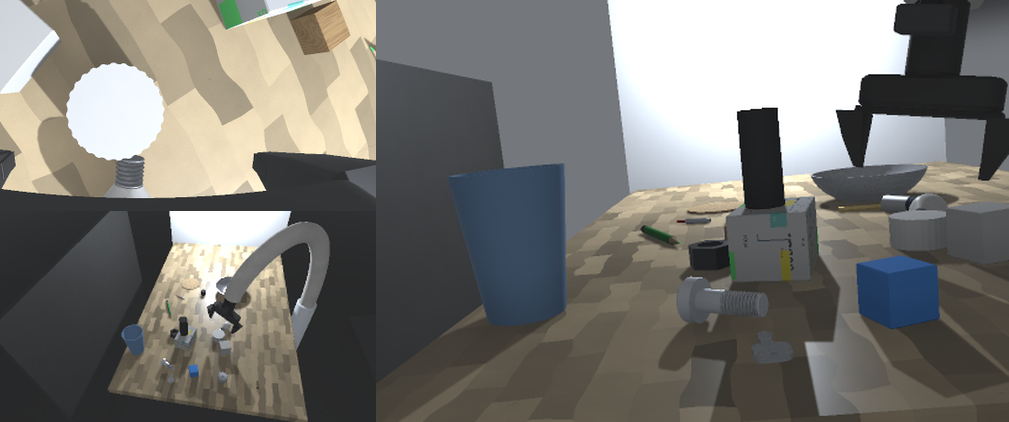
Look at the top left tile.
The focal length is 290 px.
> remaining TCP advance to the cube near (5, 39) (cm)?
2.1 cm more.
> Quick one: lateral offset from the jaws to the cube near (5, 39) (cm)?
Roughly 6.5 cm left for the cube near (5, 39).
